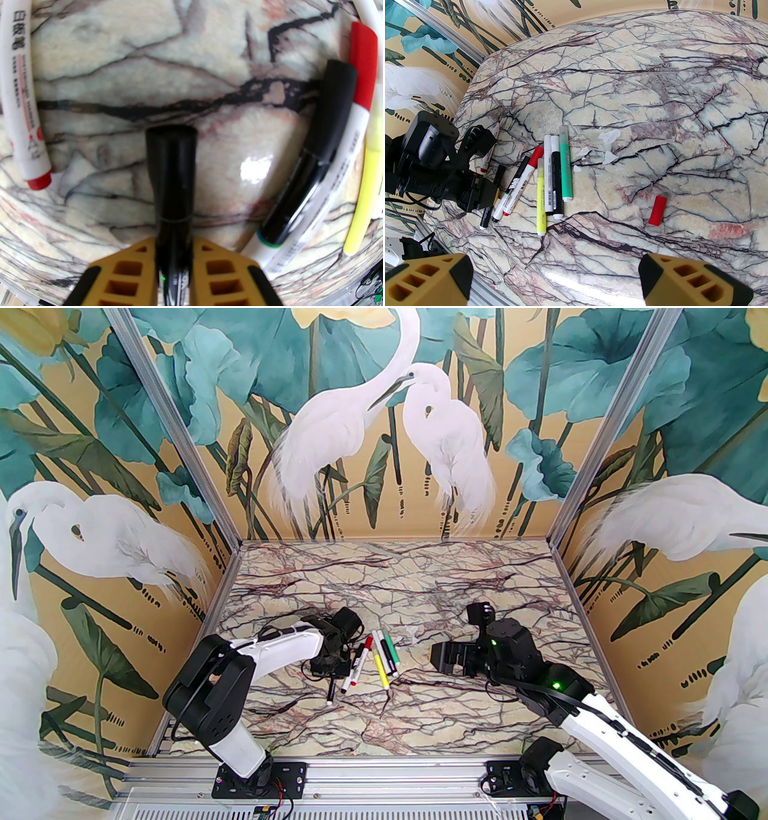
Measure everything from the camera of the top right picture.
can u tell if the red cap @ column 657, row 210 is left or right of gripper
The answer is right.
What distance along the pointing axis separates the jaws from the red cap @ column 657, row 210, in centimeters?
About 10.8 centimeters along the axis.
